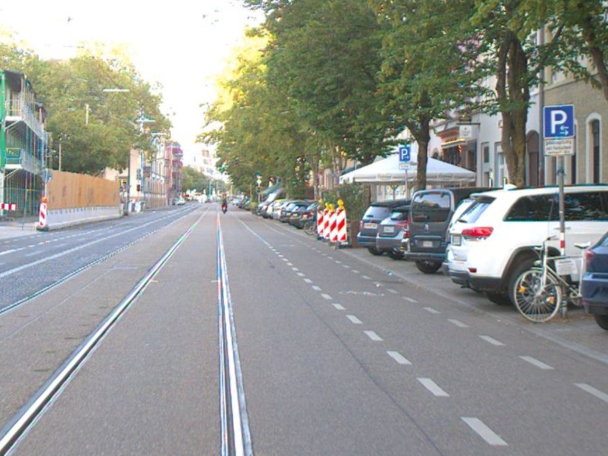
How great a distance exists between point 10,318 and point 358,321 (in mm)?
4483

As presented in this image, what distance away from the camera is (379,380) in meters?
10.5

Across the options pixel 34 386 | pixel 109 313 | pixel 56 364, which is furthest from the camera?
pixel 109 313

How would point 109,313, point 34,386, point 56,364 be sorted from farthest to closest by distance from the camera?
point 109,313
point 56,364
point 34,386

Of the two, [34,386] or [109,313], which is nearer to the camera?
[34,386]

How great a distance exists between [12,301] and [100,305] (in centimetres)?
163

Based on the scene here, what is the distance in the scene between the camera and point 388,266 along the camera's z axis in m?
29.4

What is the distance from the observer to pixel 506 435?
8234 mm

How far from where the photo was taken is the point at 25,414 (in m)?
8.59

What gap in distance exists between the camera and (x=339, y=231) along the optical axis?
40225 millimetres

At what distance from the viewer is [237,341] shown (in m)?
13.1

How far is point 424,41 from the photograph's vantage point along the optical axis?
26209 millimetres

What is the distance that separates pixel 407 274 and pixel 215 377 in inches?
643

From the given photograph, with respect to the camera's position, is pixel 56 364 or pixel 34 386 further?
pixel 56 364

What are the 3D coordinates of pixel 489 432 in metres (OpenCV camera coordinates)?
(1.24, 1.31, 8.32)

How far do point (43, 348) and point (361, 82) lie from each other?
109 ft

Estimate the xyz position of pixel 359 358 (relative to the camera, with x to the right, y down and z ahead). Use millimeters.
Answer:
(540, 1214, 12070)

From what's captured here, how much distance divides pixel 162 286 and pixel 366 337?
27.1 feet

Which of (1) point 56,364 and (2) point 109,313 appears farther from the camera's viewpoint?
(2) point 109,313

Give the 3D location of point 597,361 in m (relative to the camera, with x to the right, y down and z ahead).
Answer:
(2.98, 1.29, 12.61)

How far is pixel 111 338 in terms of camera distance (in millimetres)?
13420

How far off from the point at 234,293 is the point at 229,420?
11.5 m

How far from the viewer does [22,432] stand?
7953mm
